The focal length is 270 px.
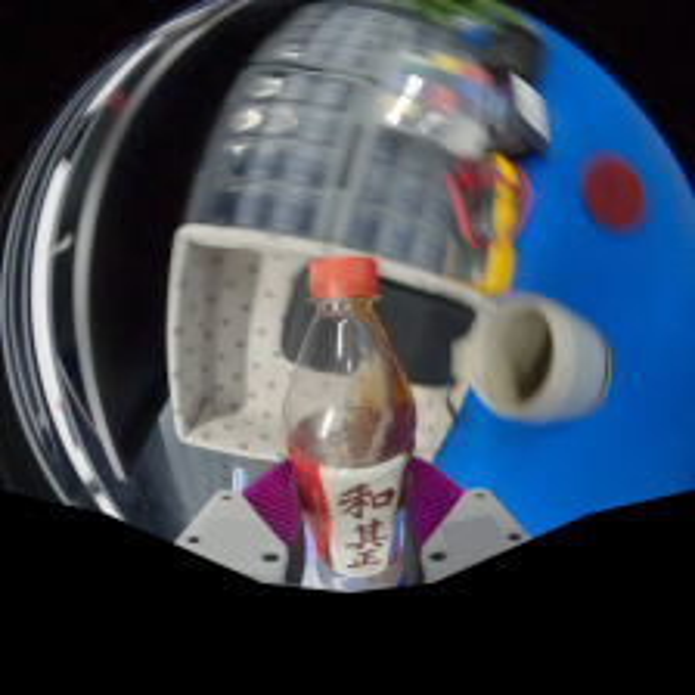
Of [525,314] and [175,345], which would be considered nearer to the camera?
[525,314]

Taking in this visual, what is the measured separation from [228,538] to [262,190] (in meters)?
0.34

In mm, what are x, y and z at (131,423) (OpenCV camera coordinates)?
(-320, 114, 287)

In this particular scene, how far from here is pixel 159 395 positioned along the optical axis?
403 mm

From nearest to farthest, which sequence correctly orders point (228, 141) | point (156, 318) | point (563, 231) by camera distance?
1. point (563, 231)
2. point (228, 141)
3. point (156, 318)

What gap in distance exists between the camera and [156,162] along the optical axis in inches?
7.86

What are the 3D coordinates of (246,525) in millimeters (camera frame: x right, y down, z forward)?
(-36, 63, 74)

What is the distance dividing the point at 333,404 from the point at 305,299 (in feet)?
0.53

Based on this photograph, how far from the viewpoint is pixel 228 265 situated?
28.4 cm

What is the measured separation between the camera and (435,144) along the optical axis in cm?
25.1

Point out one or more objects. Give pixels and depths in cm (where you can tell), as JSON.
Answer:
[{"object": "white cup", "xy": [553, 364]}, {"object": "bottle", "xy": [349, 420], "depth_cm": 9.6}, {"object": "clear ribbed container", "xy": [352, 141]}, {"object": "blue desk", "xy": [609, 286]}, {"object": "white perforated rack", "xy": [228, 327], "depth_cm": 31.0}, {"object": "orange cap", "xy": [345, 280]}]

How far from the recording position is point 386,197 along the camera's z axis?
307 mm

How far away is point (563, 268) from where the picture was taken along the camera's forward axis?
0.19m

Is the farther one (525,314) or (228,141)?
(228,141)

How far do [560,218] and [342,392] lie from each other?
0.915ft

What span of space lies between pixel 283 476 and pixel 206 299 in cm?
24.6

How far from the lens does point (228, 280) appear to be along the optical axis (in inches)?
11.42

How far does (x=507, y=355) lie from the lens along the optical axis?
0.579 ft
